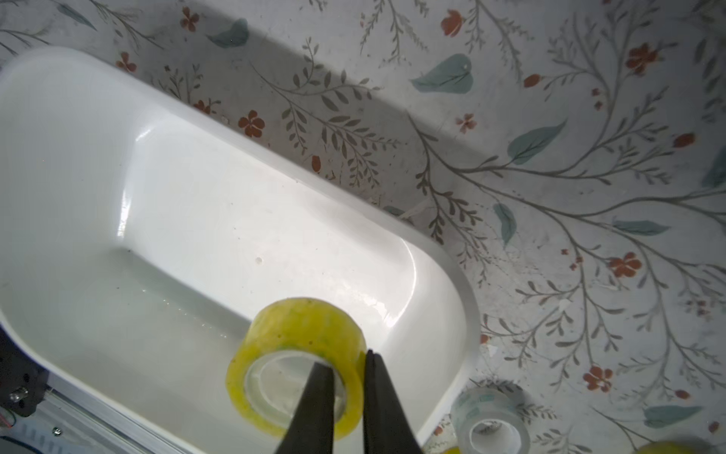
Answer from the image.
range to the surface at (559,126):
14.2 cm.
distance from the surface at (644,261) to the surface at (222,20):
28.8 cm.
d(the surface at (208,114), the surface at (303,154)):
6.8 cm.
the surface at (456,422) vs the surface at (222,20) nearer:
The surface at (222,20).
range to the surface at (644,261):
15.1 cm.
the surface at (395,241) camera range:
16.7 cm.
